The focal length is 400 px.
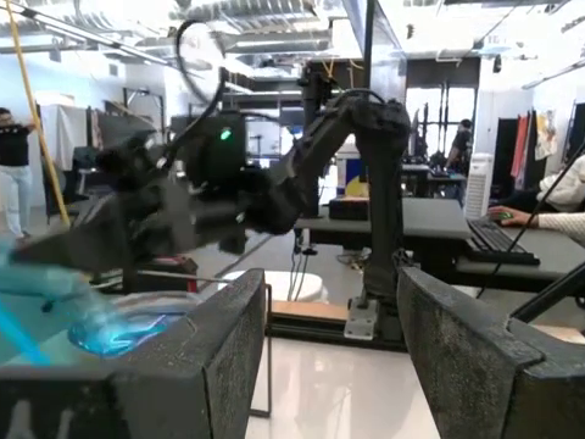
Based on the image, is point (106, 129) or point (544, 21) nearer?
point (106, 129)

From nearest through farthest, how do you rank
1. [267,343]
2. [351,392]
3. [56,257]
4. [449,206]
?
[56,257]
[351,392]
[267,343]
[449,206]

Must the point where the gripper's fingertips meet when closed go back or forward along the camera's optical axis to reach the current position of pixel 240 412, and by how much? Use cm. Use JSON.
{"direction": "back", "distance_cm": 2.8}

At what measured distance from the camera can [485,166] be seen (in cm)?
307.3

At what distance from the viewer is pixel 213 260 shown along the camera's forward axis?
3.59 metres

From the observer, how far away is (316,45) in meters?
5.30

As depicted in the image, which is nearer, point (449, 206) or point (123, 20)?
point (449, 206)

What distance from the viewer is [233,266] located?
3559 millimetres

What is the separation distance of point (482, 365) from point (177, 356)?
0.05 metres

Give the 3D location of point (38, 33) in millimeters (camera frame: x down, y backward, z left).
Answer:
(-2448, -5200, 3347)

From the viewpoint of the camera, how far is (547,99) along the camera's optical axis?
17.123ft

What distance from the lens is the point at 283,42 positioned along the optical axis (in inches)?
208.67

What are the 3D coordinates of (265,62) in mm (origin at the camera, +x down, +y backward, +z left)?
(-2138, -5400, 375)

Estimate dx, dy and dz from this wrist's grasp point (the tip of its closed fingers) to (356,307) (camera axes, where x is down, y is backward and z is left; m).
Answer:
(0.161, -0.696, -0.120)

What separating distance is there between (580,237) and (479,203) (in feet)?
6.45

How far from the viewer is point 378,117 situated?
0.53 m

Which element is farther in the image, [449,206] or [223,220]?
[449,206]

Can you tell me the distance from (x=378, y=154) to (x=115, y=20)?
18.264 ft

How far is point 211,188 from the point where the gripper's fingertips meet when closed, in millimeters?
294

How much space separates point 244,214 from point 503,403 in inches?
14.09

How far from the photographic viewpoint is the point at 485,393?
0.212 ft

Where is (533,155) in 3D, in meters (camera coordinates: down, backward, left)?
(-0.871, -5.304, -3.276)

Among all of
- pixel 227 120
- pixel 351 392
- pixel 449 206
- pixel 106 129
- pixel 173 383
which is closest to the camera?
pixel 173 383

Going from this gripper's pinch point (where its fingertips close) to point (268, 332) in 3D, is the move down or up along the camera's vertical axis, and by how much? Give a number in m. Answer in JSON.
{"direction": "down", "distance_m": 0.187}

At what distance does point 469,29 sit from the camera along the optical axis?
509.4 centimetres

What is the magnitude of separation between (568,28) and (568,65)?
0.44 meters

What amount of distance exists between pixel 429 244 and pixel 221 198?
0.71 meters
